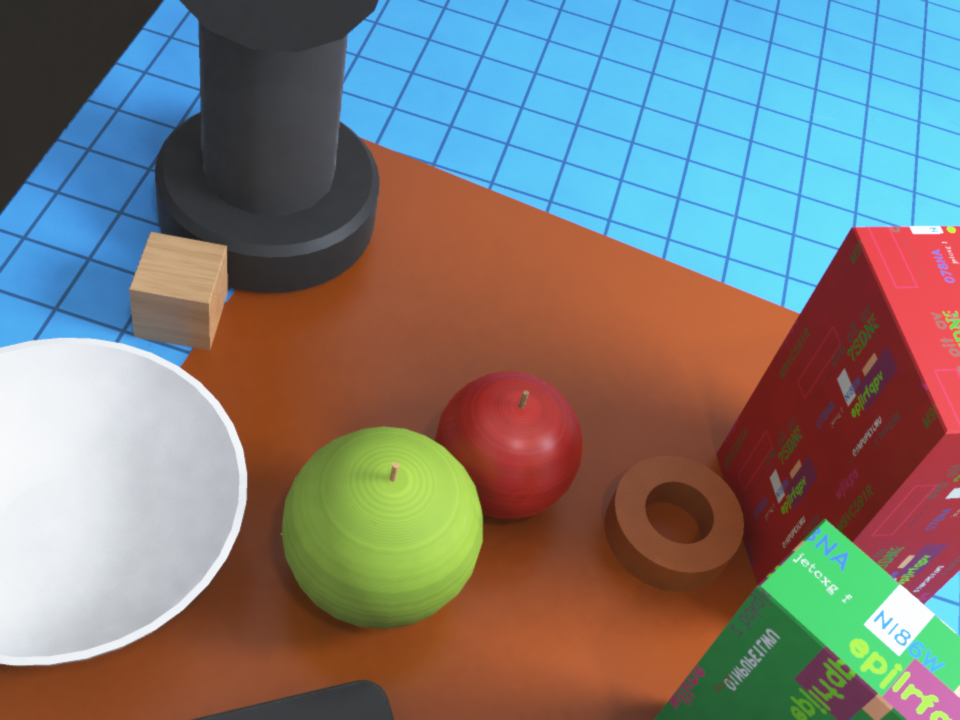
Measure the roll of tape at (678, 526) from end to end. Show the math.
Actual size ≈ 5.9 cm
Opposite edges: (613, 494), (733, 554)
Size in the image = √((733 − 613)² + (554 − 494)²) = 134 px
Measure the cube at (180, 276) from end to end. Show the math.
Actual size ≈ 5.0 cm
Opposite edges: (168, 342), (187, 239)
Size in the image = √((187 − 168)² + (342 − 239)²) = 105 px
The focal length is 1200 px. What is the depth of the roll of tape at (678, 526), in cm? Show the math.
Depth = focal length × actual size / size in the image = 1200 × 5.9 / 134 = 52.8 cm
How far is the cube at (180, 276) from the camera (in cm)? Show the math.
Depth = focal length × actual size / size in the image = 1200 × 5.0 / 105 = 57.1 cm
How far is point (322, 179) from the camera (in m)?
0.587
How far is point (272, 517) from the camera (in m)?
0.527
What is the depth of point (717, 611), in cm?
53.6
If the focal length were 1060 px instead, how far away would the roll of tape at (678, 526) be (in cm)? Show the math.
Depth = focal length × actual size / size in the image = 1060 × 5.9 / 134 = 46.7 cm
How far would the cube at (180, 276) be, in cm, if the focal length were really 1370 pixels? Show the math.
Depth = focal length × actual size / size in the image = 1370 × 5.0 / 105 = 65.2 cm
